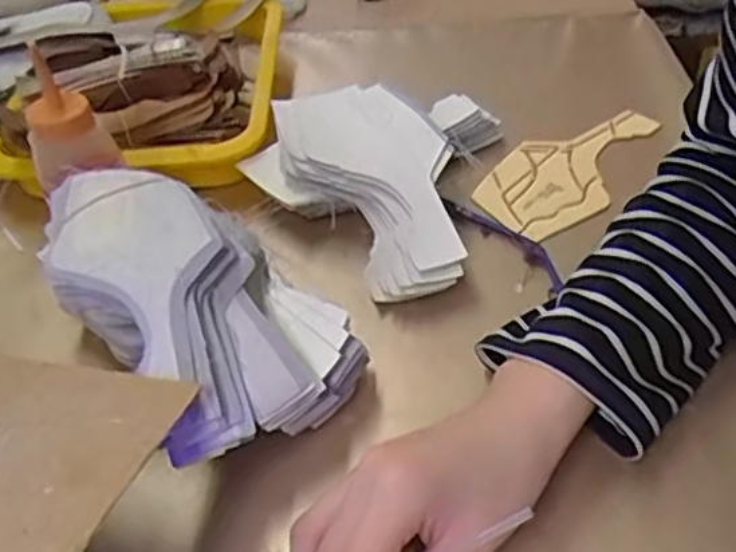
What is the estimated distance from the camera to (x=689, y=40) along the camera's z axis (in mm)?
1040

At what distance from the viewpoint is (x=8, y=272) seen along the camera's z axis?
0.52 m

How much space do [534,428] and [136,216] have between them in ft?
0.73

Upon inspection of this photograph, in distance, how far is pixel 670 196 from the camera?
1.411 ft

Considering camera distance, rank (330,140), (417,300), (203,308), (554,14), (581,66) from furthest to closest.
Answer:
(554,14) → (581,66) → (330,140) → (417,300) → (203,308)

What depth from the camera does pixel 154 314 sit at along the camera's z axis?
14.92 inches

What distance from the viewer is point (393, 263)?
1.561 ft

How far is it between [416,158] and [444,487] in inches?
9.53

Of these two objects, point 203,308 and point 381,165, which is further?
point 381,165

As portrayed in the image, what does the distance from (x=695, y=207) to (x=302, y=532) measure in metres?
0.26

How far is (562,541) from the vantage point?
37.3cm

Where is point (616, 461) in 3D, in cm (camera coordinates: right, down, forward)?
(12.2, 9.1, 39.7)

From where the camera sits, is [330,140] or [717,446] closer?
[717,446]

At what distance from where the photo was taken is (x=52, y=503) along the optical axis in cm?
31.3

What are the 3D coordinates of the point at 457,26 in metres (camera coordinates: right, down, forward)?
(0.080, -0.223, 0.729)

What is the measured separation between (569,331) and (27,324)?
0.31 meters

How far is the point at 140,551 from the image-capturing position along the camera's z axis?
15.18 inches

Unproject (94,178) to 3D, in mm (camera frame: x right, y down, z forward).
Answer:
(-145, -52, 442)

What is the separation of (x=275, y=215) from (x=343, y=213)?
45 mm

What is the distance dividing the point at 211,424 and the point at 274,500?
6.2cm

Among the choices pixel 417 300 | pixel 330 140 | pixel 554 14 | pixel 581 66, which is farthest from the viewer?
pixel 554 14

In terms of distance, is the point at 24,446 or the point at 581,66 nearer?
the point at 24,446

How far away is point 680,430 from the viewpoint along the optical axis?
0.41m
